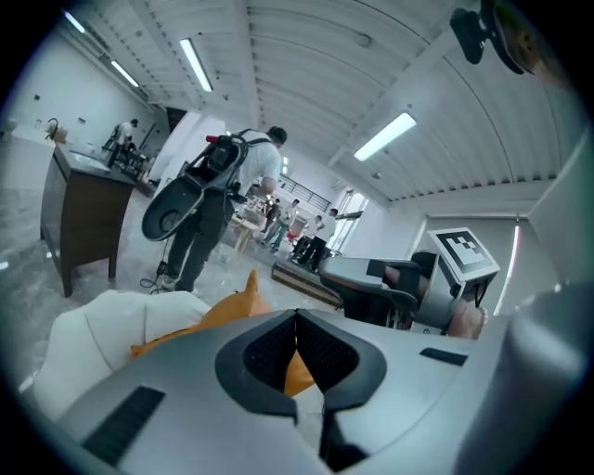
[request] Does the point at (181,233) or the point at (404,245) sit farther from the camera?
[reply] the point at (404,245)
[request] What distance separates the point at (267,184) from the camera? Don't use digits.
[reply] ninety-four centimetres
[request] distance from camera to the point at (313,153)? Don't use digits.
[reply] two hundred ninety-two centimetres
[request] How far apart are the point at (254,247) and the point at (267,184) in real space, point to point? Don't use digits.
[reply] two hundred thirty-six centimetres
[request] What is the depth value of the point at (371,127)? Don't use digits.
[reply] one hundred sixty-two centimetres
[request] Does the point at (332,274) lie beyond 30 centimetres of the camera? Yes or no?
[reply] no
